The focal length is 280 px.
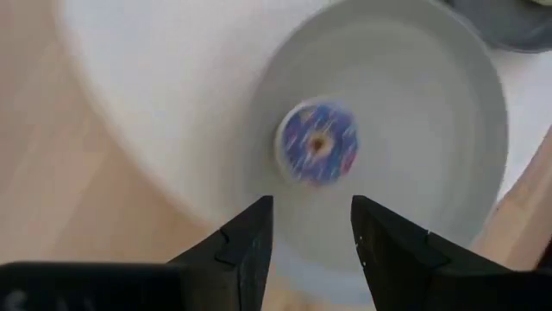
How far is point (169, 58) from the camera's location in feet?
0.47

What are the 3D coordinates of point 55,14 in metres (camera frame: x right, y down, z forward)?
(-0.102, -0.066, 0.127)

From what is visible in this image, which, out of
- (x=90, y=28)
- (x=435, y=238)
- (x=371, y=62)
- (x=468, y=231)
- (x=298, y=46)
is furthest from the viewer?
(x=468, y=231)

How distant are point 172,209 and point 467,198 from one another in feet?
0.70

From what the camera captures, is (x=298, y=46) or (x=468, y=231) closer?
(x=298, y=46)

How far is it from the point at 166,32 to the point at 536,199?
1.174 ft

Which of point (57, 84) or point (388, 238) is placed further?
point (57, 84)

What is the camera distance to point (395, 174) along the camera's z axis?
20.6 centimetres

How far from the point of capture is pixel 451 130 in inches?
8.26

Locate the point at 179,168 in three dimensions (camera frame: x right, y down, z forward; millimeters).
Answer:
(-55, 6, 155)

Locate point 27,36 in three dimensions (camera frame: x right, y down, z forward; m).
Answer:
(-0.113, -0.055, 0.125)

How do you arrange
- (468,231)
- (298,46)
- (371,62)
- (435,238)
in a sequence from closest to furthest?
(435,238) < (298,46) < (371,62) < (468,231)

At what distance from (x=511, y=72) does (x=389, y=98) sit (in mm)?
126

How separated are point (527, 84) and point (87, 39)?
32.6cm

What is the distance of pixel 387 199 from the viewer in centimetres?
20.7

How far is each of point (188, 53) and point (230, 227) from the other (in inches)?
4.33

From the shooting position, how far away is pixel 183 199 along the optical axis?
158 millimetres

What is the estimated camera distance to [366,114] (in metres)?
0.19

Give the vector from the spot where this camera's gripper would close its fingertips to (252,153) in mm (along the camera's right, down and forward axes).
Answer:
(-26, -22, 56)

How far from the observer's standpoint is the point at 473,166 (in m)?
0.21

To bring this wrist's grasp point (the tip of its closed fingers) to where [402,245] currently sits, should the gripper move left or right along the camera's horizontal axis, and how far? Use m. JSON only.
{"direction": "right", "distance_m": 0.021}

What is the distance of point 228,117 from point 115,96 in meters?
0.06

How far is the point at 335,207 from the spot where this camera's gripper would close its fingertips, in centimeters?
8.7

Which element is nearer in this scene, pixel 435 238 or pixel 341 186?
pixel 435 238

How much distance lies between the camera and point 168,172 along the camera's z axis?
153mm

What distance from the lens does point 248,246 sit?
69 mm

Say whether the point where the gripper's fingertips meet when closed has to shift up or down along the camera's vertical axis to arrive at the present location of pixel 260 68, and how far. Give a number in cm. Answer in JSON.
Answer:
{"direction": "up", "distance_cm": 7.1}
